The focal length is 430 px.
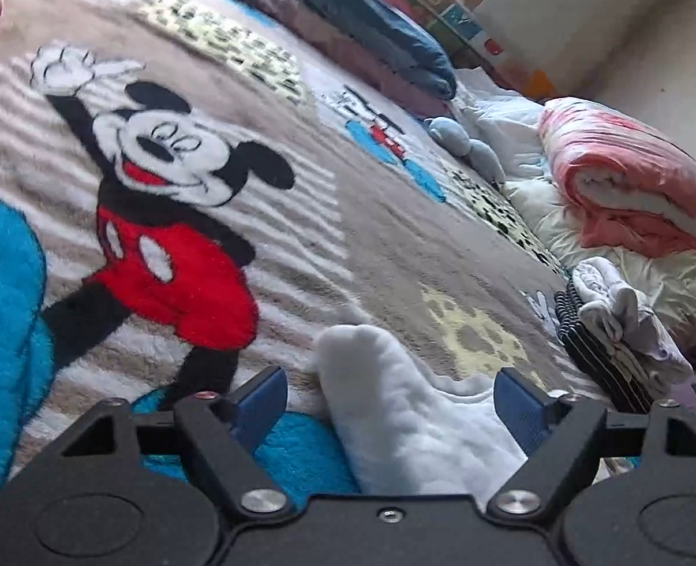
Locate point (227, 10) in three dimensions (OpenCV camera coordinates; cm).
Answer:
(-24.3, -51.1, 67.9)

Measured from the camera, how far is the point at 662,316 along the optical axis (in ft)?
2.395

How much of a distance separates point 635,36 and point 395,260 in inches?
80.23

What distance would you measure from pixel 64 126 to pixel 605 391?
0.609 meters

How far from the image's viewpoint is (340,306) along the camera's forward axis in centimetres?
24.8

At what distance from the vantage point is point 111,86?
0.258m

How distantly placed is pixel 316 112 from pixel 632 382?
0.549m

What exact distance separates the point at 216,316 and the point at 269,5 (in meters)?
0.949

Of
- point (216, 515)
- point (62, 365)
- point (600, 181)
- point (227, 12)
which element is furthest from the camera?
point (600, 181)

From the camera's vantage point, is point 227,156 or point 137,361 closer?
point 137,361

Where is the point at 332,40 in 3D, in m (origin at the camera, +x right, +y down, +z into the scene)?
(-0.050, -0.596, 0.949)

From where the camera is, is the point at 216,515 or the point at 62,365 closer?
the point at 216,515

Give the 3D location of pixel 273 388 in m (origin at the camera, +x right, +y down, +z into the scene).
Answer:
(-0.024, 0.033, 0.132)

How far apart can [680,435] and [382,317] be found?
20.9 centimetres

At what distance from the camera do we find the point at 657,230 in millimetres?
828

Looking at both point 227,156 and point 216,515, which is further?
point 227,156

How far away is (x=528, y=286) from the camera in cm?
56.5

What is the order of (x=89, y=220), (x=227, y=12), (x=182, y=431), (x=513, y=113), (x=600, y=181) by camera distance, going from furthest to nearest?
(x=513, y=113) → (x=600, y=181) → (x=227, y=12) → (x=89, y=220) → (x=182, y=431)

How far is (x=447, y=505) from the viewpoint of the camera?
0.199 feet

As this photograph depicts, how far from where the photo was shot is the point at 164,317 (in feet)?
0.536

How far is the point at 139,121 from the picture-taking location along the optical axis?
25.0cm

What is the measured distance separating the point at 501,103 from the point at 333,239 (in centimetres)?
123.9

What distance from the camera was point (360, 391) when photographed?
170 mm
